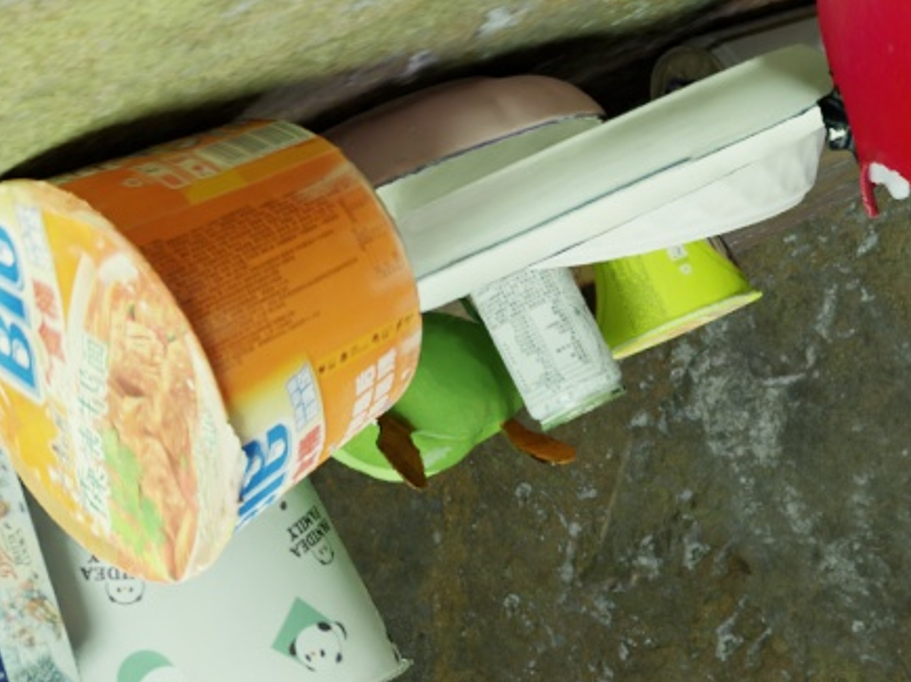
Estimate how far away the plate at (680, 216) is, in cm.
103.2
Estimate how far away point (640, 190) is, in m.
0.84
